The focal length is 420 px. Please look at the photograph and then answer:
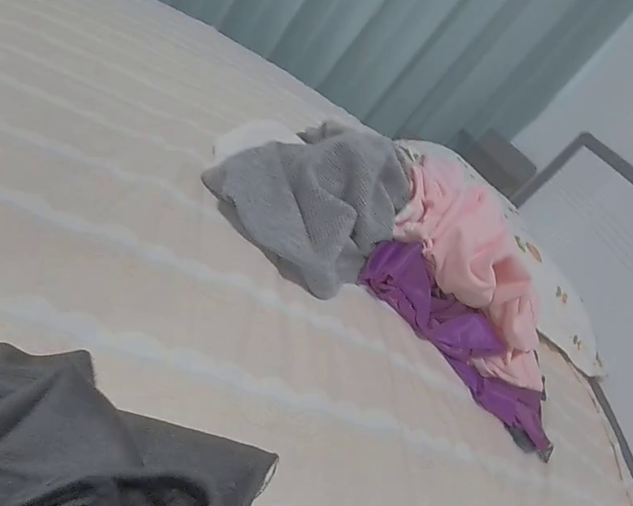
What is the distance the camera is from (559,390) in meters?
0.688

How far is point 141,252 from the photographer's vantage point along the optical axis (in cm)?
24.0

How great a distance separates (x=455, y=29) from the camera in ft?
4.697

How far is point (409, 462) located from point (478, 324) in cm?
20.0

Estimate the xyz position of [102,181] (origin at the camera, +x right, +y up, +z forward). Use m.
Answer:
(-0.142, 0.055, 0.268)

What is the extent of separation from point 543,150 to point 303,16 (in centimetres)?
91.2

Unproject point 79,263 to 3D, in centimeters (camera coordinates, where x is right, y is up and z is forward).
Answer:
(-12.3, -0.2, 20.1)

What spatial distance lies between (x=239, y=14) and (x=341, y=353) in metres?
1.362

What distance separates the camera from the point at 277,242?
0.321 meters

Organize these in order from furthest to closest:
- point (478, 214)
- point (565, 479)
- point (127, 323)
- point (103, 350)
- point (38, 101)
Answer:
point (565, 479) → point (478, 214) → point (38, 101) → point (127, 323) → point (103, 350)

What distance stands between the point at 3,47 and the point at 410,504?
0.519 metres

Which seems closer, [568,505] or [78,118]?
[78,118]

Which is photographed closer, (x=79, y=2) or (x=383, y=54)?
(x=79, y=2)

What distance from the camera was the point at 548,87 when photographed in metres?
1.533

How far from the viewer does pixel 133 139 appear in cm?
33.8

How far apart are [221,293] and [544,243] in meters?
1.234

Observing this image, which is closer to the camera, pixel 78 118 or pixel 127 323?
pixel 127 323

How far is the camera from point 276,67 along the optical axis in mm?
1133

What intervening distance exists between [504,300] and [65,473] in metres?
0.398

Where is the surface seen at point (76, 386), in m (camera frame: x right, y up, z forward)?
(-0.090, -0.048, 0.136)

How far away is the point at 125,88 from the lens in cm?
41.5

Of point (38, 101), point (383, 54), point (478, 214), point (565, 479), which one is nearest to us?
point (38, 101)

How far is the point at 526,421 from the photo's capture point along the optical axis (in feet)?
1.404
